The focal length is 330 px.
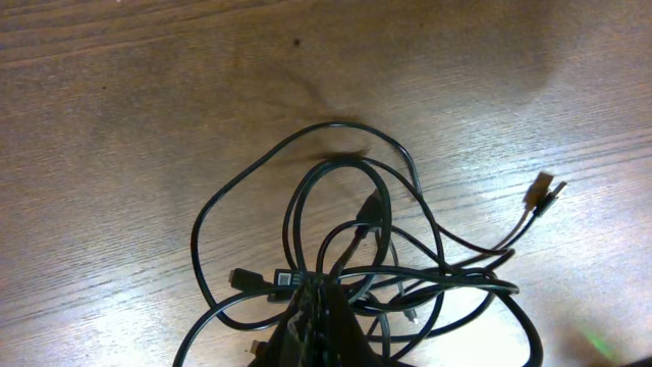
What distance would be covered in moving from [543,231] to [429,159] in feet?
0.48

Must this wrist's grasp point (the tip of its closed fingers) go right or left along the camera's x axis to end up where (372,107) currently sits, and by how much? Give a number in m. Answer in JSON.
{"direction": "right", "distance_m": 0.032}

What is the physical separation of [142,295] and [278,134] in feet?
0.54

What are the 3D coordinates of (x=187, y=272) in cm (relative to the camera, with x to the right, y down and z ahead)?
(-10.5, 6.7, 24.9)

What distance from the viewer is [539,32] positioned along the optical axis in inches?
8.67

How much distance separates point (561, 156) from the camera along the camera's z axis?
26.6cm

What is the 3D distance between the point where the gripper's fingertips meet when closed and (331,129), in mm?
146

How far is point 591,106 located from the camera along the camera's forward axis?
25.2 cm

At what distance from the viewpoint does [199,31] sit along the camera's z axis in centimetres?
18.5

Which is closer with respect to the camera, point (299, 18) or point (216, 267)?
point (299, 18)

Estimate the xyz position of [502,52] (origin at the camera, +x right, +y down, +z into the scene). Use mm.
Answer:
(119, -89, 222)

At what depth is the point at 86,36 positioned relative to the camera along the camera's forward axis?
0.18m

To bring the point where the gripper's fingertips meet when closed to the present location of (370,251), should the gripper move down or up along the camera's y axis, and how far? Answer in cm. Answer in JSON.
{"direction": "down", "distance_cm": 2.1}

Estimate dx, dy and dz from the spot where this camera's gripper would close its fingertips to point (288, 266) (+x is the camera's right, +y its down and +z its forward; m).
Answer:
(-0.029, 0.032, 0.168)

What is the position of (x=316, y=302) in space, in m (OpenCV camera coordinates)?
(-0.002, 0.029, 0.080)

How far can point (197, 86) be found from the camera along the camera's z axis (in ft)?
0.65

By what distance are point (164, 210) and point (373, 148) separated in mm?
150

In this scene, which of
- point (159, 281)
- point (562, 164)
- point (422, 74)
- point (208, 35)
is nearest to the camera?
point (208, 35)

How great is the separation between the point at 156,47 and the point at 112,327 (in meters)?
0.22

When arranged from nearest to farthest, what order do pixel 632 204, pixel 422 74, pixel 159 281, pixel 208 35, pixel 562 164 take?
pixel 208 35 → pixel 422 74 → pixel 159 281 → pixel 562 164 → pixel 632 204

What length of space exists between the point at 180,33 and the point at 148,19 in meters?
0.02

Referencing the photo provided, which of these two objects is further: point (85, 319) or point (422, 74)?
point (85, 319)

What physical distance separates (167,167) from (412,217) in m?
0.18

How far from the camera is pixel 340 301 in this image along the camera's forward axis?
8.1cm

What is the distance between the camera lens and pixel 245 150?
21.8 cm

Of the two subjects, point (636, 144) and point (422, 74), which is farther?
point (636, 144)

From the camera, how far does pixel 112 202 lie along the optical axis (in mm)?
217
